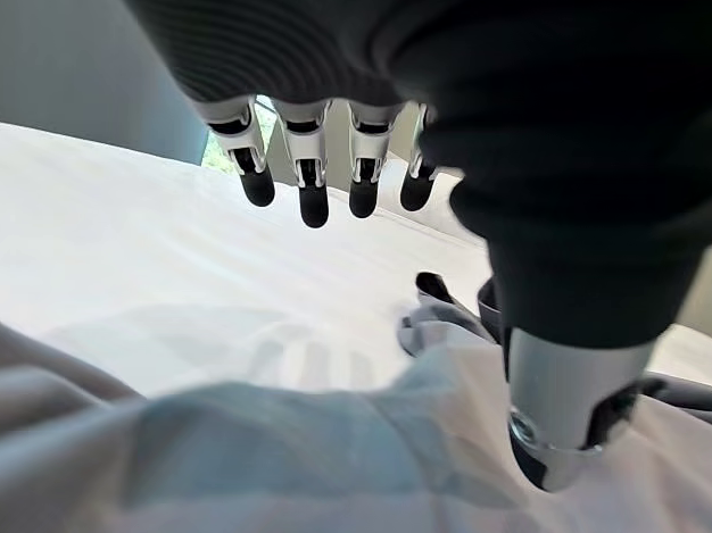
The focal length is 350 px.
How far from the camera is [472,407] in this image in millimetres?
185

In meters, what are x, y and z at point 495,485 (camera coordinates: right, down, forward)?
(0.065, 0.102, 0.158)

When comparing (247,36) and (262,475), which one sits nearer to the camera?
(247,36)

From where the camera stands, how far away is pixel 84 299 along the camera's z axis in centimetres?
23.7

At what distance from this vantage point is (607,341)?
2.77 inches

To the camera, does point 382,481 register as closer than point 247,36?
No

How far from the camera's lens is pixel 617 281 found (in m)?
0.06

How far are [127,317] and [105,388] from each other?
7.8 cm

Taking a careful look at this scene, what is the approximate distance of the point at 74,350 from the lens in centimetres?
19.6

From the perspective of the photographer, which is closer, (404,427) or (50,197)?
(404,427)

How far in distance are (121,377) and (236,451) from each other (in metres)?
0.09

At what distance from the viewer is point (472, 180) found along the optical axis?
0.07m

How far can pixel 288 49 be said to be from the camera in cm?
7.8

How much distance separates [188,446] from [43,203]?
0.33 metres

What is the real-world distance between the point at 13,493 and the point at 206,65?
0.14m

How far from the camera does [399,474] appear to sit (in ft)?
0.51

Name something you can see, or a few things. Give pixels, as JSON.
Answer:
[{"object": "grey cloth", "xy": [276, 460]}]

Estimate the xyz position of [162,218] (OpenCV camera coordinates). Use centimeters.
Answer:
(-21.9, -5.3, 41.3)
